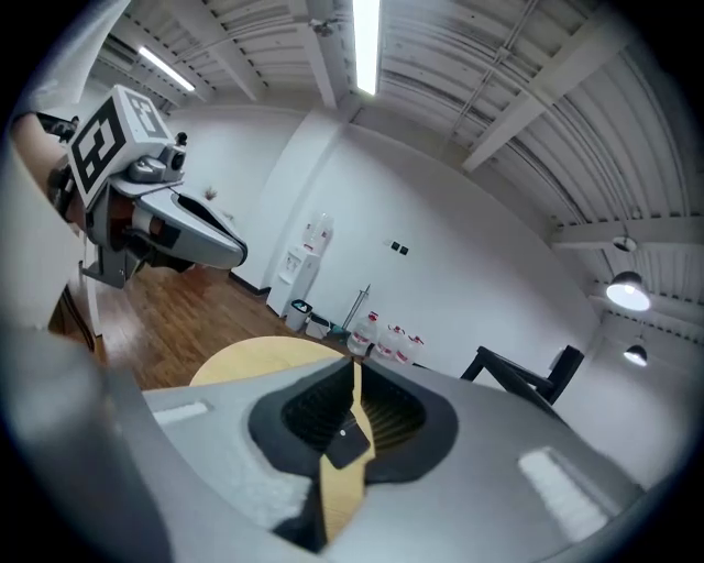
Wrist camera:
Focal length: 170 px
Of the tabletop @ (254, 357) and the point at (402, 260), the shallower in depth is the tabletop @ (254, 357).
Along the camera's viewing axis, the point at (294, 135) is 1.55 m out.
The point at (221, 168) sits 1.83 m from the camera.
The point at (462, 216) lies at roughly 1.66 m from the camera.
From the tabletop @ (254, 357) to the point at (402, 260) it is 1.73 m.
The distance from the point at (309, 155) to the point at (294, 135) is 0.39 m.
By my estimate, the point at (309, 155) is 1.59 m from the camera.
